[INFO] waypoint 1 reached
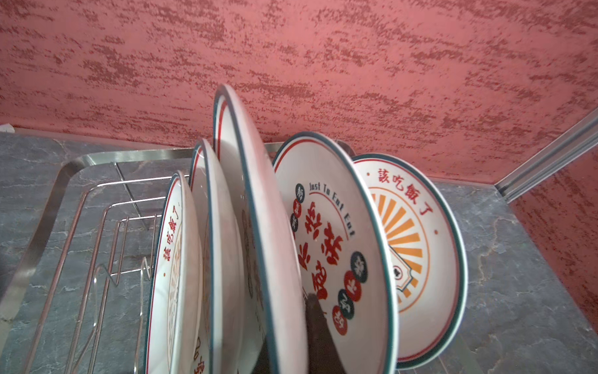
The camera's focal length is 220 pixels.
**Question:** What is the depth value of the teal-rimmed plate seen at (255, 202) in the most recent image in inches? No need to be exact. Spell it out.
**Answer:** three inches

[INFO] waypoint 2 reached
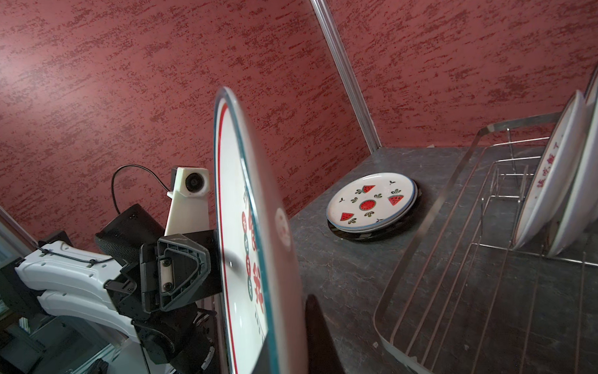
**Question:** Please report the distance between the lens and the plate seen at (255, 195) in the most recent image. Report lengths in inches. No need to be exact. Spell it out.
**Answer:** three inches

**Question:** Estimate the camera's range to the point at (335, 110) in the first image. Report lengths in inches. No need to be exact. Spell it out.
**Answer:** fourteen inches

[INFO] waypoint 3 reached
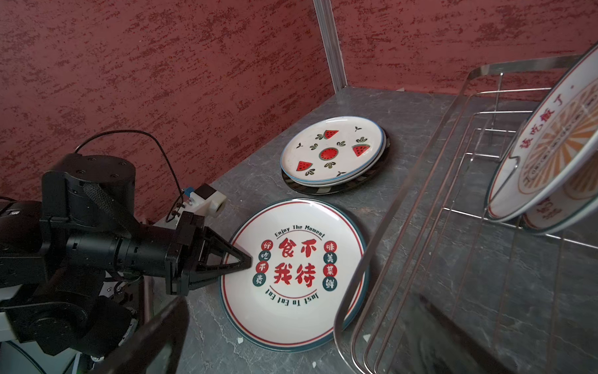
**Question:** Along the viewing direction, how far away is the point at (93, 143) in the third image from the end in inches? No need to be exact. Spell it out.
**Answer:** fourteen inches

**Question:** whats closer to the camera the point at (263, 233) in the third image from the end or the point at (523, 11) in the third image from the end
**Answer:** the point at (263, 233) in the third image from the end

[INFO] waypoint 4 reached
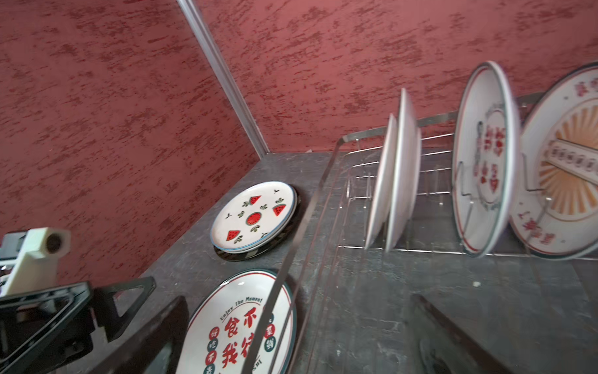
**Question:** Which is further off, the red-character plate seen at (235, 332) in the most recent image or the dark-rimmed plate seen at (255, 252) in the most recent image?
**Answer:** the dark-rimmed plate

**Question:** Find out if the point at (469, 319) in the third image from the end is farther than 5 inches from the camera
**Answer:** yes

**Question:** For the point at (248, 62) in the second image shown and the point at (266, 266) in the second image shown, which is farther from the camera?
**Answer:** the point at (248, 62) in the second image shown

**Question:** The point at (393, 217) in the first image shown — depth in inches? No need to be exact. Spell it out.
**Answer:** eight inches

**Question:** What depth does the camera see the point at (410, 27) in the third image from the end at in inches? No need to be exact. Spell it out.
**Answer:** twenty-two inches

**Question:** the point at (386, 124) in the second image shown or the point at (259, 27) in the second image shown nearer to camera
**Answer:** the point at (259, 27) in the second image shown

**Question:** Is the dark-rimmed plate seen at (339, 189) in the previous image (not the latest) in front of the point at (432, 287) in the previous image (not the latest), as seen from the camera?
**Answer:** no

